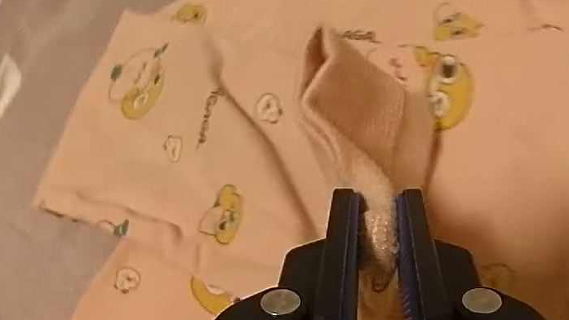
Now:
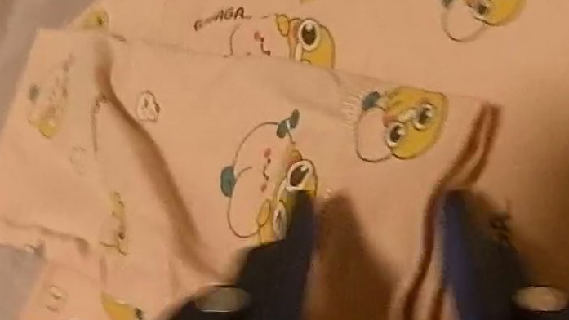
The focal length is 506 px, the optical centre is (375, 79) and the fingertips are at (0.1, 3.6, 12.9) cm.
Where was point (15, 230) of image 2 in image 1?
[88, 205]
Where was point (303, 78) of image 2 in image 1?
[441, 107]
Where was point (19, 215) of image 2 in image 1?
[92, 190]
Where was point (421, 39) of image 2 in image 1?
[555, 90]
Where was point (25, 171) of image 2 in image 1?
[101, 148]
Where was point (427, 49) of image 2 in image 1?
[560, 99]
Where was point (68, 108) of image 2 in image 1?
[160, 95]
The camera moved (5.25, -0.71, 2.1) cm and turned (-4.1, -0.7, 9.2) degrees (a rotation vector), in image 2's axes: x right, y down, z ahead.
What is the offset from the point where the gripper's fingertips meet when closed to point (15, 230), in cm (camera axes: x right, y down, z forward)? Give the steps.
Match in image 1: (88, 205)
Lens distortion: too large to triangulate
Estimated depth ≈ 19.9 cm
Right of the camera ≈ -18.1 cm
Down from the camera ≈ 7.6 cm
Offset = (right, down, depth) − fingertips = (-18.1, 7.6, 19.9) − (0.1, 3.6, 12.9) = (-18.2, 4.0, 7.0) cm
Between the fingers? no
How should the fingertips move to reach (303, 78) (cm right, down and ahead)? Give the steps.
Match in image 1: (441, 107)
Lens distortion: small
Corrected for the turn = (441, 107) rotated by (4.1, 0.7, -9.2) degrees = (448, 60)
Parallax in x = 448 − 303 = 145 px
Pixels from centre = 448 − 375 = 73 px
Depth = (focal length × move right − pixels from centre × move ahead) / parallax = (506 × 5.25 − 73 × 2.1) / 145 = (2656.5 − 153.3) / 145 = 2503.2 / 145 = 17.3 cm
Right of the camera = (x − centre x) × depth / focal length = (303 − 375) × 17.3 / 506 = -2.5 cm
Down from the camera = (y − centre y) × depth / focal length = (78 − 79) × 17.3 / 506 = 0.0 cm
Offset = (right, down, depth) − fingertips = (-2.5, 0.0, 17.3) − (0.1, 3.6, 12.9) = (-2.6, -3.6, 4.4) cm
Between the fingers? no
